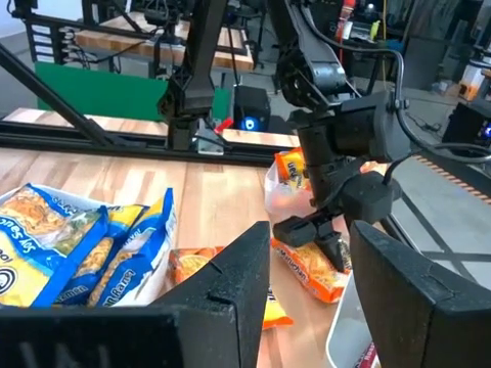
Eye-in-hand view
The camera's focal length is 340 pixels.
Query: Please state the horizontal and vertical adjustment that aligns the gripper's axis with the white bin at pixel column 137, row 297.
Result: Move the gripper 15.1 centimeters to the left and 15.7 centimeters down.
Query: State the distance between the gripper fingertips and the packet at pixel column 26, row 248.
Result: Distance from the fingertips to the packet at pixel column 26, row 248: 30.7 centimeters.
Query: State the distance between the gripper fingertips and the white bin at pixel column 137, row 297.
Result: Distance from the fingertips to the white bin at pixel column 137, row 297: 27.0 centimeters.
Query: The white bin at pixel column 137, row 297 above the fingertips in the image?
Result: No.
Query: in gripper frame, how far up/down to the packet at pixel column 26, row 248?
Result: In the tool frame, the vertical correction needed to align with the packet at pixel column 26, row 248 is 10.3 centimeters down.
